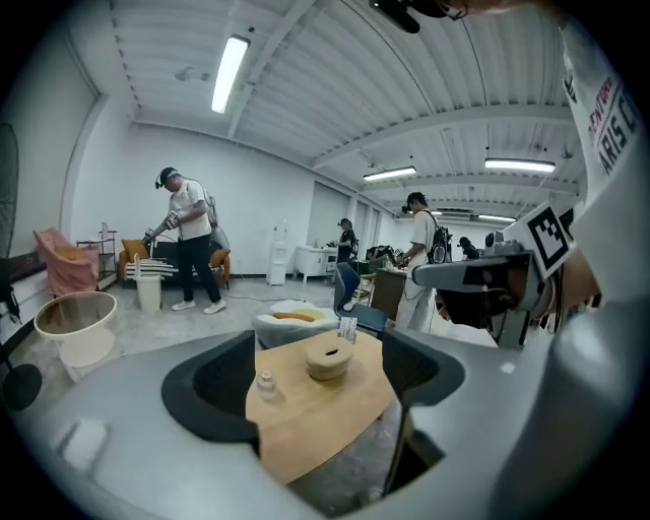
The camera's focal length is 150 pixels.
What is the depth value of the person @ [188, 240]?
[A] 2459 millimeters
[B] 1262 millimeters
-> [B]
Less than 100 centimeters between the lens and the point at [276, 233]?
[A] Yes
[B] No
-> [B]
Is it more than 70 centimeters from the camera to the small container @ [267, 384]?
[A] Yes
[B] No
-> [B]
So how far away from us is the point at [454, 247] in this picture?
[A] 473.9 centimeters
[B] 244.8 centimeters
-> [A]
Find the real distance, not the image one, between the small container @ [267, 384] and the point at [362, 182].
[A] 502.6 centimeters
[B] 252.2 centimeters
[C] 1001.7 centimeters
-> [A]
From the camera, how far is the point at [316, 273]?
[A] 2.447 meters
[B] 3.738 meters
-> [B]
